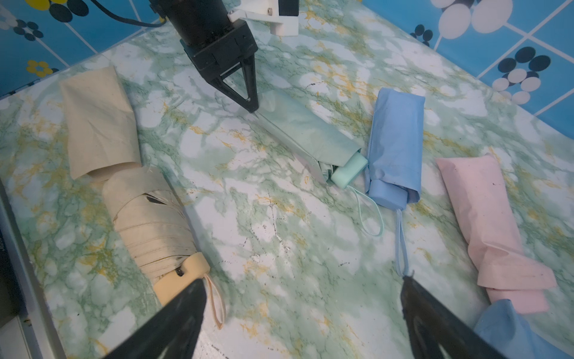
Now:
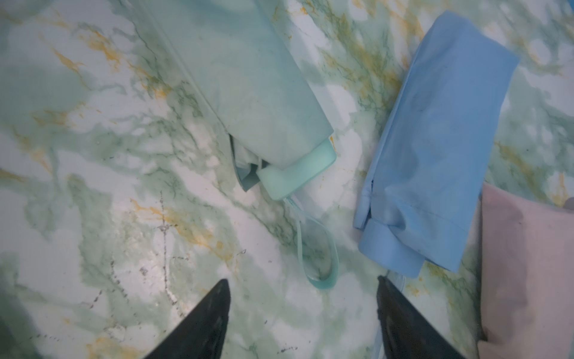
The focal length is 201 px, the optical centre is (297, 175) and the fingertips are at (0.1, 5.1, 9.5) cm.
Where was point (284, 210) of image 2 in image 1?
[326, 189]
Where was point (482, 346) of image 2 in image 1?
[469, 251]
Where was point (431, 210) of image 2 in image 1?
[394, 164]
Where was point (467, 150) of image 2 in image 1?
[404, 138]
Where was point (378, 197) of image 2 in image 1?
[371, 168]
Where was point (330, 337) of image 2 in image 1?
[367, 256]
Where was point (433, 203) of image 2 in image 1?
[395, 161]
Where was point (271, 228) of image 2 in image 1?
[322, 199]
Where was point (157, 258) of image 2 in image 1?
[270, 219]
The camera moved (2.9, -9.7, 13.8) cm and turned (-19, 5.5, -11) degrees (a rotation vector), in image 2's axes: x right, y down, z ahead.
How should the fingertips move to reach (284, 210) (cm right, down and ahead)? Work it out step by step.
In image 1: (326, 189)
Lens distortion: small
With the camera's turn undone = (326, 189) rotated by (19, -5.5, 11) degrees = (310, 125)
Disparity in y = 125 − 210 = -85 px
Pixels from centre = 125 − 175 = -50 px
Depth = (focal length × move down − pixels from centre × move ahead) / disparity = (201 × (-9.7) − (-50) × 13.8) / (-85) = (-1949.7 − (-690)) / (-85) = -1259.7 / (-85) = 14.8 cm
Right of the camera ≈ -1.0 cm
Down from the camera ≈ 2.4 cm
Offset = (right, down, depth) − fingertips = (-1.0, 2.4, 14.8) − (0.1, 5.1, 9.5) = (-1.1, -2.7, 5.3) cm
Between the fingers? no
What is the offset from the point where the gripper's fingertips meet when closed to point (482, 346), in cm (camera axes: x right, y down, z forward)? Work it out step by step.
In image 1: (469, 251)
Lens distortion: small
With the camera's turn undone = (469, 251) rotated by (19, -5.5, 11) degrees = (417, 203)
Disparity in y = 203 − 346 = -143 px
Pixels from centre = 203 − 175 = 28 px
Depth = (focal length × move down − pixels from centre × move ahead) / disparity = (201 × (-9.7) − 28 × 13.8) / (-143) = (-1949.7 − 386.4) / (-143) = -2336.1 / (-143) = 16.3 cm
Right of the camera ≈ 15.0 cm
Down from the camera ≈ 13.0 cm
Offset = (right, down, depth) − fingertips = (15.0, 13.0, 16.3) − (0.1, 5.1, 9.5) = (14.9, 7.9, 6.8) cm
Between the fingers? no
